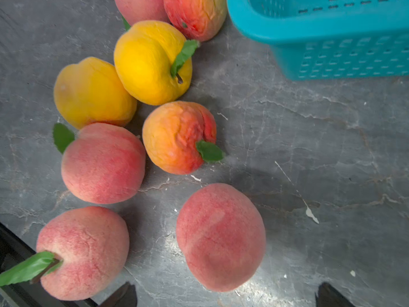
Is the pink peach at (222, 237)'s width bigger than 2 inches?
yes
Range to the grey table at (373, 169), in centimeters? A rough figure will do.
about 17 centimeters
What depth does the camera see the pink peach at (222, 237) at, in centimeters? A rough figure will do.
about 13 centimeters
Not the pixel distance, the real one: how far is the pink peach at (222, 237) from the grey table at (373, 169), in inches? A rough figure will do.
about 6 inches
